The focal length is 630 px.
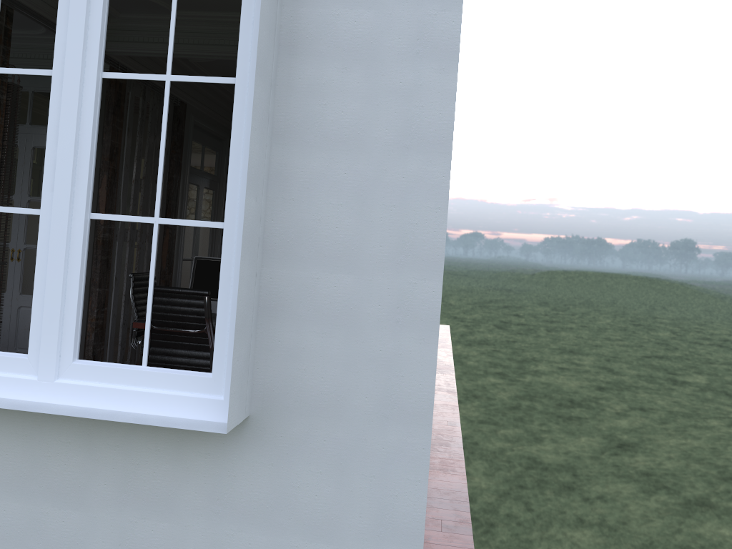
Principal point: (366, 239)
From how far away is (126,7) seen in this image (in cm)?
464

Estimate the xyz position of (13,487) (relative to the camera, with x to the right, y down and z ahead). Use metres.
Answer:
(-1.42, 1.00, 2.55)

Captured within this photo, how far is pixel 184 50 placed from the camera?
491 cm

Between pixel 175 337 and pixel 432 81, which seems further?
pixel 175 337

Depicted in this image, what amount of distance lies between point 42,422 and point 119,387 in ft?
1.47

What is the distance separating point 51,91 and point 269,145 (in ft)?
2.85

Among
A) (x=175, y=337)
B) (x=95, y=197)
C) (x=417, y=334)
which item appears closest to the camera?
(x=417, y=334)

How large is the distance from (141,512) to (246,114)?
1.60 m

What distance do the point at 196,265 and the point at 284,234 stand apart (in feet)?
8.40

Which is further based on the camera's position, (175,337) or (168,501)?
(175,337)

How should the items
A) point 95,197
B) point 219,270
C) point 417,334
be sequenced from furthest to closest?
point 95,197 > point 219,270 > point 417,334

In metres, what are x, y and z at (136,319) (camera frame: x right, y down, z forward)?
(-1.87, 0.66, 5.17)

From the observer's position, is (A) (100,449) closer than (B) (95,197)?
Yes

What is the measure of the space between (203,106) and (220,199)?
140cm

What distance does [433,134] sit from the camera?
7.84ft

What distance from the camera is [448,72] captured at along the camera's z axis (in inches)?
94.0

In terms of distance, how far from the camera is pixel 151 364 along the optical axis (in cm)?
424

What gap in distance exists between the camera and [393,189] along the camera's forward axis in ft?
7.87

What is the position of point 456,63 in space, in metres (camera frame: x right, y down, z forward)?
(0.34, -0.66, 2.39)

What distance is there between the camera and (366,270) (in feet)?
7.88

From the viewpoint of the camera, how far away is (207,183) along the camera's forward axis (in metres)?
7.65

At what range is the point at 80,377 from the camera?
7.87 ft

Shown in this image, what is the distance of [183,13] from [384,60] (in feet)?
9.17
